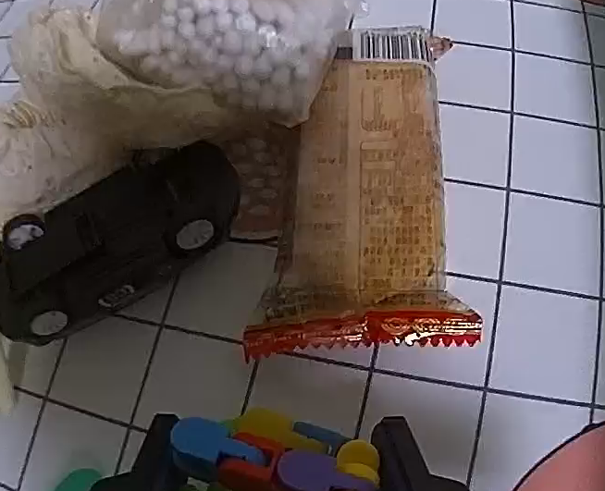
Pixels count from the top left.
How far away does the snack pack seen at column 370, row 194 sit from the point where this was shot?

Somewhere near 13.4 cm.

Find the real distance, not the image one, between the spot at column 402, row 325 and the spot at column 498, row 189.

5.6 cm

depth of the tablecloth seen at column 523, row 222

Looks like 15.1 cm.

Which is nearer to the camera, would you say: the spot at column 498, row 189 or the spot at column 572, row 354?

Should be the spot at column 572, row 354.

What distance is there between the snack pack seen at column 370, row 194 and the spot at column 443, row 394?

I get 5.2 cm.

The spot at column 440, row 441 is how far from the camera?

It's about 12.8 cm away.

